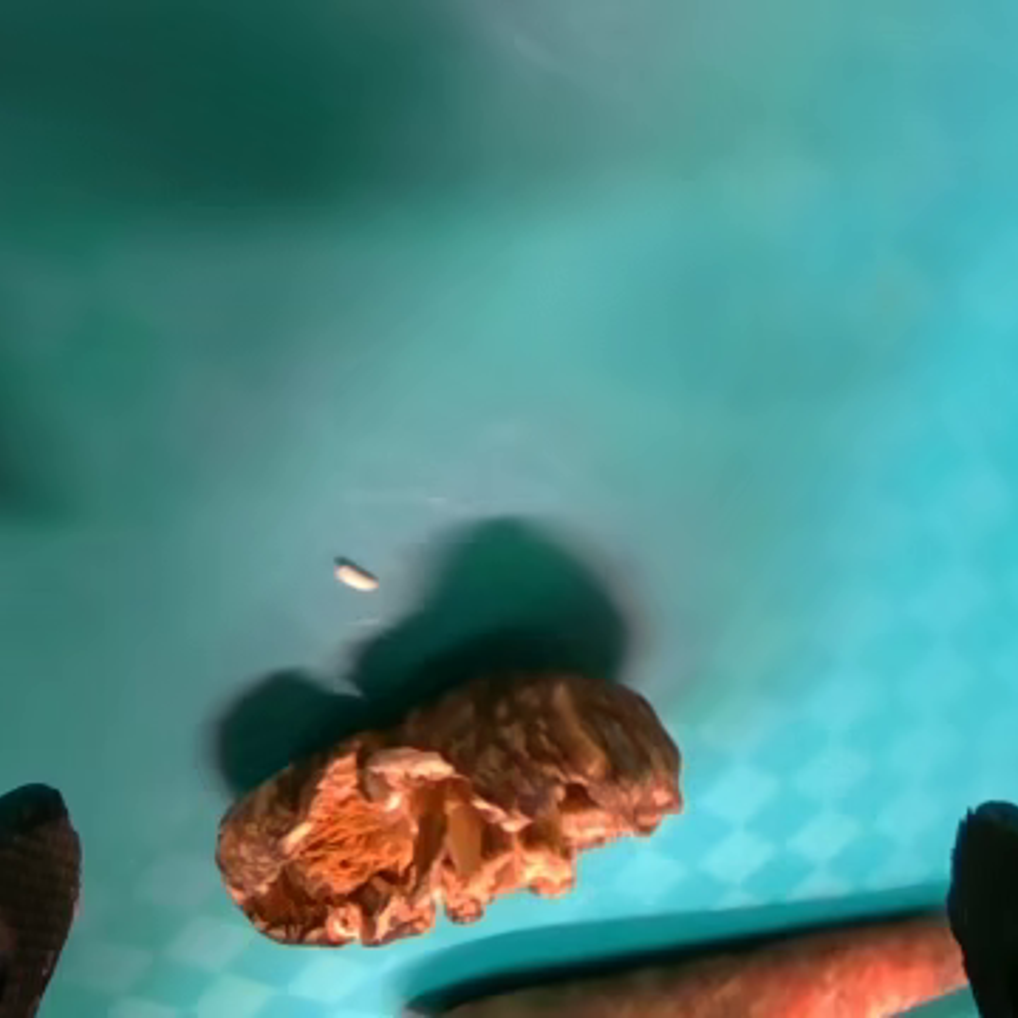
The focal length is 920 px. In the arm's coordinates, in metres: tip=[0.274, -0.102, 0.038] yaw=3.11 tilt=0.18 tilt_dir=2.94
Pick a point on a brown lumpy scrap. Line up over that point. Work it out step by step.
Brown lumpy scrap: pixel (442, 815)
Going straight down, the gripper lands at: (458, 601)
Error right in the image ≈ -0.004 m
Error up in the image ≈ -0.024 m
Image right, in the arm's axes = (cos(yaw), sin(yaw)) = (cos(3.11), sin(3.11)) = (-1.000, 0.032)
Image up, in the arm's axes = (-sin(yaw), cos(yaw)) = (-0.032, -1.000)
Move = error right * image right + error up * image up = -0.004 * (-1.000, 0.032) + (-0.024) * (-0.032, -1.000) = (0.005, 0.024) m
Target = tip + move = (0.274, -0.102) + (0.005, 0.024) = (0.279, -0.078) m
Distance to move = sqrt(0.005^2 + 0.024^2) = 0.025 m
Already lined up (within 0.02 m)? 0.025 >= 0.02, so no
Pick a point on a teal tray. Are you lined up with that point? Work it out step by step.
Teal tray: pixel (807, 337)
Going straight down, the gripper lands at: (458, 601)
Error right in the image ≈ 0.048 m
Error up in the image ≈ 0.039 m
Image right, in the arm's axes = (cos(yaw), sin(yaw)) = (cos(3.11), sin(3.11)) = (-1.000, 0.032)
Image up, in the arm's axes = (-sin(yaw), cos(yaw)) = (-0.032, -1.000)
Move = error right * image right + error up * image up = 0.048 * (-1.000, 0.032) + 0.039 * (-0.032, -1.000) = (-0.049, -0.037) m
Target = tip + move = (0.274, -0.102) + (-0.049, -0.037) = (0.225, -0.139) m
Distance to move = sqrt((-0.049)^2 + (-0.037)^2) = 0.061 m
Lined up (within 0.02 m)? 0.061 >= 0.02, so no
